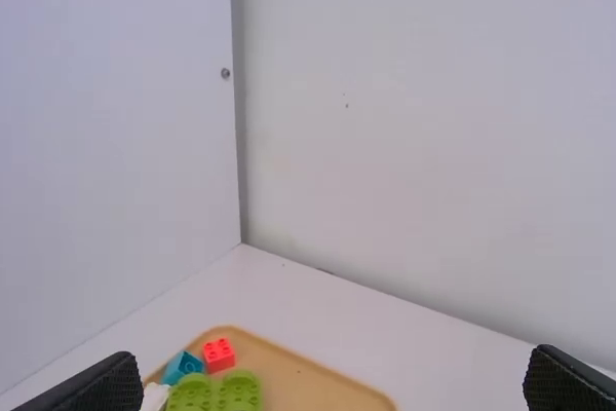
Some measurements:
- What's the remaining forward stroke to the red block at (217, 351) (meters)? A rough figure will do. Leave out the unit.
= 0.29
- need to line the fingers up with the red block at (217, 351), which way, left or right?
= left
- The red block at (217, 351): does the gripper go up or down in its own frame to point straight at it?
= down
